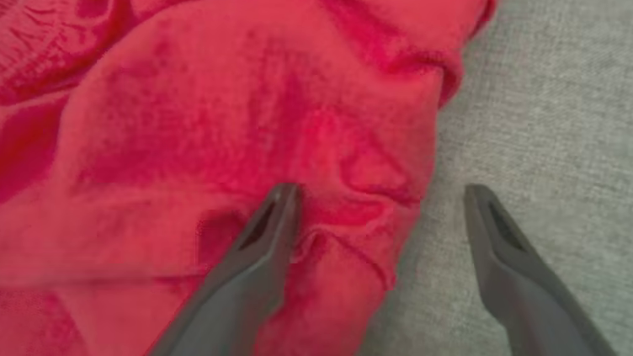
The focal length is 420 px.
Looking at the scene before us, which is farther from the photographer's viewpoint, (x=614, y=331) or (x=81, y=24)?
(x=81, y=24)

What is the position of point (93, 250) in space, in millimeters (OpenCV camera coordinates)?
(-53, 17, 108)

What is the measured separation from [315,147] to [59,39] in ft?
0.26

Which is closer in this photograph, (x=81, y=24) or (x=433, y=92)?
(x=433, y=92)

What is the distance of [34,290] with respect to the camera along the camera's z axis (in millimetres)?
125

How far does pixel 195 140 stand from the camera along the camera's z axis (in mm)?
107

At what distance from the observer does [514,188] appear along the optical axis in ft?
0.35

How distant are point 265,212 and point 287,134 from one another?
2.0 centimetres

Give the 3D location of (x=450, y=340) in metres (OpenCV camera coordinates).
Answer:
(0.035, 0.042, 0.108)

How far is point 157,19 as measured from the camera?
10.4cm

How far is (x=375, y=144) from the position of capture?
3.77 inches

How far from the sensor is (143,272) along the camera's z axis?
0.11 meters

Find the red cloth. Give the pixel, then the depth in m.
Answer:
(207, 69), 0.102 m

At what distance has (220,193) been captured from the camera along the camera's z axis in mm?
108

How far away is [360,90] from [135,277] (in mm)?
70

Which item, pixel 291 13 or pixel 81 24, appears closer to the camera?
pixel 291 13

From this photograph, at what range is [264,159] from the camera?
10.6 centimetres
